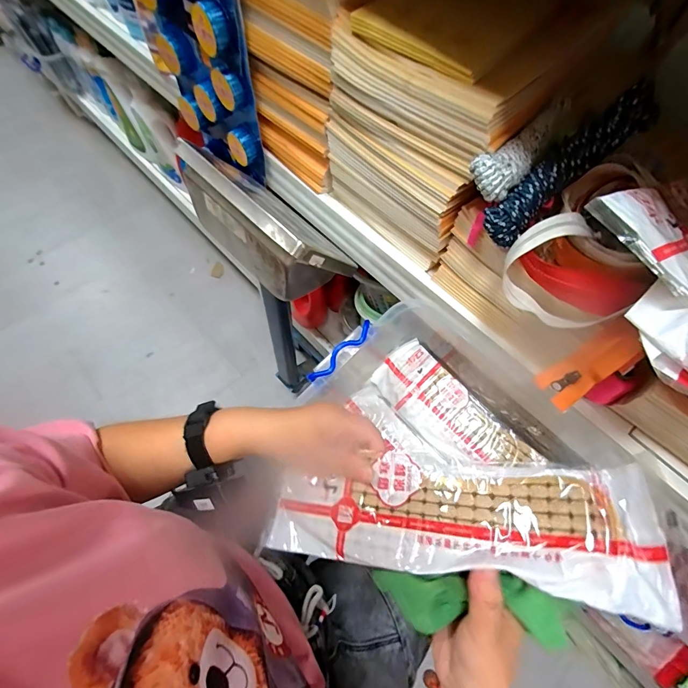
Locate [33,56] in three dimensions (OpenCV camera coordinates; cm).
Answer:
(-111.1, -103.0, 130.7)

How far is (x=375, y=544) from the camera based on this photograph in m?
0.31

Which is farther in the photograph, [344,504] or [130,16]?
[130,16]

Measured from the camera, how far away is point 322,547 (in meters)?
0.32

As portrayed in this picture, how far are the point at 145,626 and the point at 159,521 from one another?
71mm

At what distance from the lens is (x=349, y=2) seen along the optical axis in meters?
0.34

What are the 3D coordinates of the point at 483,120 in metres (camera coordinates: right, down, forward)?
(0.116, -0.186, 0.303)

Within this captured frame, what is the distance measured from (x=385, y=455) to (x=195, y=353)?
3.080 ft

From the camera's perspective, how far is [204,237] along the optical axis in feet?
4.13

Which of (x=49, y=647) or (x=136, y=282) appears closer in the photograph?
(x=49, y=647)

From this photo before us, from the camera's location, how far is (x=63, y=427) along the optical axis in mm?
357

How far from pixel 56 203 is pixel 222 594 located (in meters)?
1.75

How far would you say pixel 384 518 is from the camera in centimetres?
31.6

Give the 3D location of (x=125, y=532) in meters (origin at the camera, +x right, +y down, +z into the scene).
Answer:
(-0.144, 0.124, 0.240)

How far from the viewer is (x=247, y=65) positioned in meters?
0.45

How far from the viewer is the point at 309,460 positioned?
0.35 meters

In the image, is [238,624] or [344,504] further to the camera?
[344,504]

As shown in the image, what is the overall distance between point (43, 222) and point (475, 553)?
5.975 ft

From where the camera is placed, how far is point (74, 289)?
117.7 cm

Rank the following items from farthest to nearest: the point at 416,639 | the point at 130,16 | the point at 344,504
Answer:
the point at 130,16, the point at 416,639, the point at 344,504

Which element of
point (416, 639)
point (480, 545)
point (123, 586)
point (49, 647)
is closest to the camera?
point (49, 647)

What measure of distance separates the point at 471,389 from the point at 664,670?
528mm

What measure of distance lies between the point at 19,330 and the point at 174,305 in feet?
1.47
